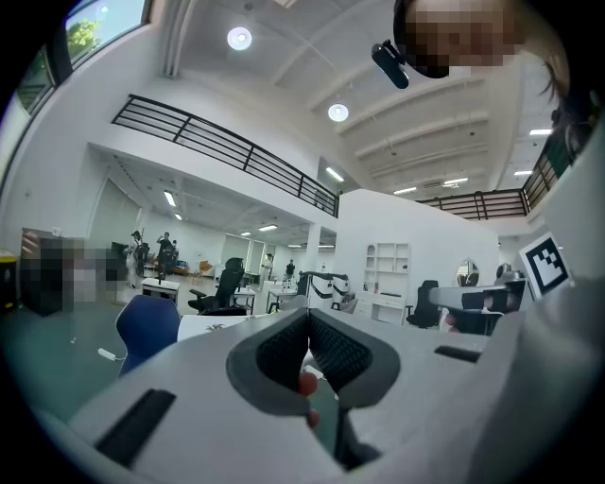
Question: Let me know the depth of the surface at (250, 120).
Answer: In camera coordinates, the surface at (250, 120) has a depth of 2.67 metres.

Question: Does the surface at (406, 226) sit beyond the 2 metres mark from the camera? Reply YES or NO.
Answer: YES.

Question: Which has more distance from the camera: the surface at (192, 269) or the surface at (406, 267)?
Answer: Between the surface at (406, 267) and the surface at (192, 269), the greater distance from the camera belongs to the surface at (192, 269).

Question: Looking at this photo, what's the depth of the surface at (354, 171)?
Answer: The surface at (354, 171) appears at a camera distance of 5.11 metres.

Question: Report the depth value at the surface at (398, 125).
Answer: The z-distance from the camera to the surface at (398, 125) is 3.54 metres.

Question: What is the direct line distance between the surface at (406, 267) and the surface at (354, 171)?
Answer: From the surface at (406, 267) to the surface at (354, 171) it is 4.16 metres.

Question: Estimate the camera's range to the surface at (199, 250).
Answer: The estimated depth of the surface at (199, 250) from the camera is 4.98 metres.

